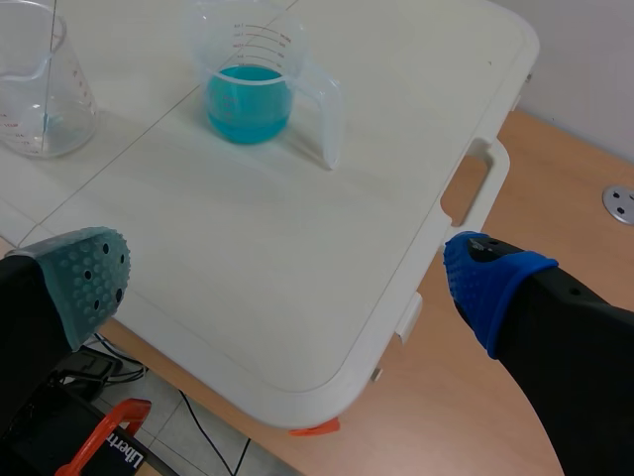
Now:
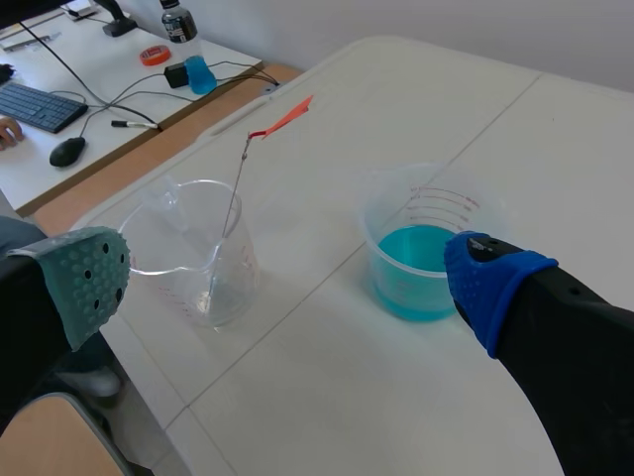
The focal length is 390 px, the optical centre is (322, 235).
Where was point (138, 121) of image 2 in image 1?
out of view
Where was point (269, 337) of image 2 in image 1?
[115, 164]
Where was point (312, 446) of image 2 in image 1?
[162, 239]
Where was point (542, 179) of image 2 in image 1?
[351, 39]
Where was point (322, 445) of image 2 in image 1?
[171, 238]
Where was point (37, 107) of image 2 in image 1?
out of view
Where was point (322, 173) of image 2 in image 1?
[155, 21]
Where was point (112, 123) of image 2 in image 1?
out of view
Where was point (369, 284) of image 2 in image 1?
[205, 118]
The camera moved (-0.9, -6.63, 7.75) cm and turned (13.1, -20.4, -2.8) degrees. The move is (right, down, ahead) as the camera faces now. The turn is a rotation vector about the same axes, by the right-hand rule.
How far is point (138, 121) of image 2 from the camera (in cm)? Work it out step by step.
Match in image 1: out of view, so can't triangulate
Depth ≈ 94.1 cm
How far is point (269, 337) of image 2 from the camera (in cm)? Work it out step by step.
Match in image 1: (115, 164)
Lens distortion: small
With the camera's turn undone = (115, 164) rotated by (-13.1, 20.4, 2.8) degrees = (274, 252)
Disparity in y = 252 − 337 = -85 px
Pixels from centre = 252 − 235 = 17 px
Depth = (focal length × move down − pixels from centre × move ahead) ÷ disparity = (390 × (-6.63) − 17 × 7.75) ÷ (-85) = (-2585.7 − 131.75) ÷ (-85) = -2717.45 ÷ (-85) = 32.0 cm
